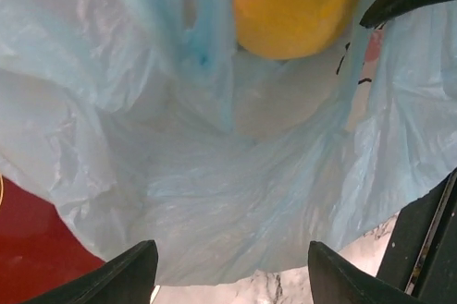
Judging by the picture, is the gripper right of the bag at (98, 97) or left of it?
right

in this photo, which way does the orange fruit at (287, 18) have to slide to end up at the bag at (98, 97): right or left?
left

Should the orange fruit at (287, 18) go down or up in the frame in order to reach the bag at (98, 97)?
down

